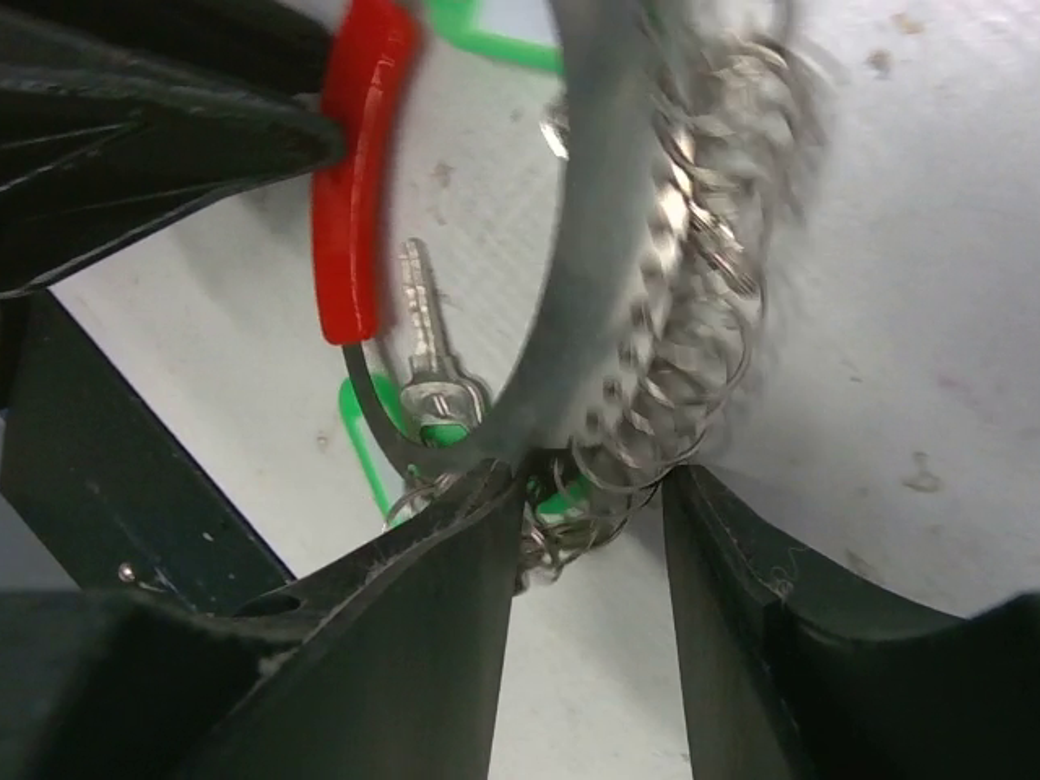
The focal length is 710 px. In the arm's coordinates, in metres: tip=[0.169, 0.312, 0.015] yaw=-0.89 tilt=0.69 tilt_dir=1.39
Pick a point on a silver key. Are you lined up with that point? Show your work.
Silver key: at (444, 397)
Going straight down, the gripper lands at: (589, 475)
Error right in the picture ≈ -0.044 m
Error up in the picture ≈ 0.007 m
Picture right, in the arm's axes = (cos(yaw), sin(yaw)) = (cos(-0.89), sin(-0.89)) = (0.629, -0.777)
Picture up, in the arm's axes = (-sin(yaw), cos(yaw)) = (0.777, 0.629)
Move = error right · picture right + error up · picture up = -0.044 · (0.629, -0.777) + 0.007 · (0.777, 0.629) = (-0.022, 0.039) m
Target = tip + move = (0.169, 0.312) + (-0.022, 0.039) = (0.147, 0.351) m
Length of the move = √((-0.022)² + 0.039²) = 0.045 m
Lined up (within 0.02 m)? 0.045 ≥ 0.02, so no
